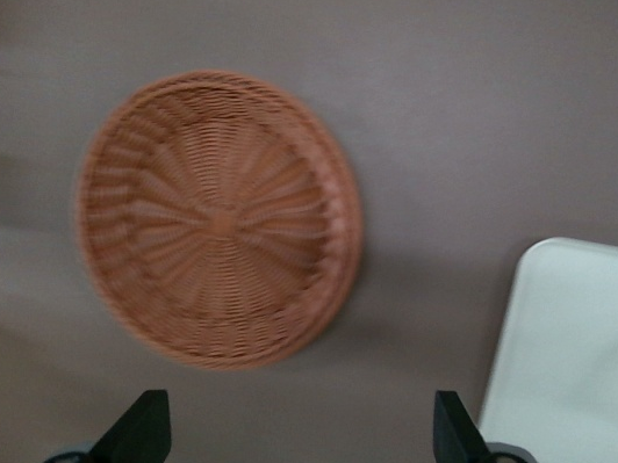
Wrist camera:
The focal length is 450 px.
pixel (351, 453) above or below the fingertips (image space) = below
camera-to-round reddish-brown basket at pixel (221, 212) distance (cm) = 48
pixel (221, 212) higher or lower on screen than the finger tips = higher
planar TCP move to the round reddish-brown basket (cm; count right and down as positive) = (-11, -4)
